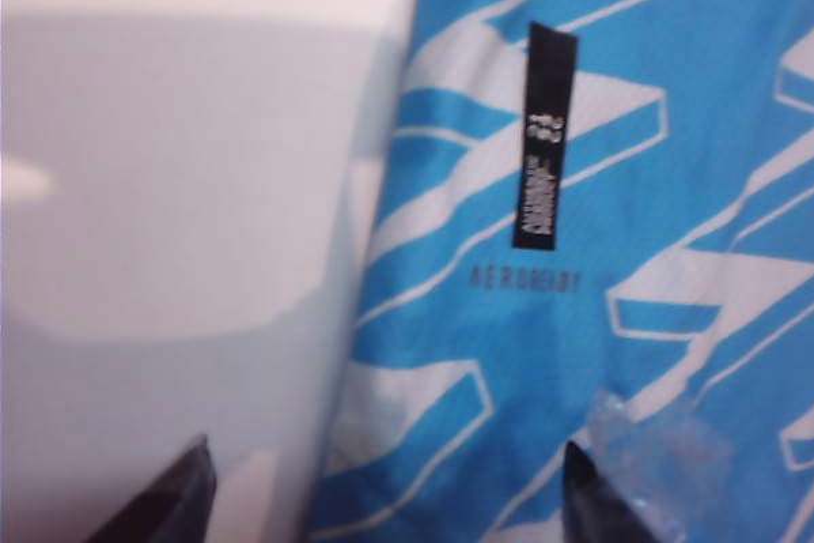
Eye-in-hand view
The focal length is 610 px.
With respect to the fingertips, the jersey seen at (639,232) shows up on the right side of the frame.
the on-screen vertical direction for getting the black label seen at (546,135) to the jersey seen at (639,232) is down
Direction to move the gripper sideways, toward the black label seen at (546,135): right.
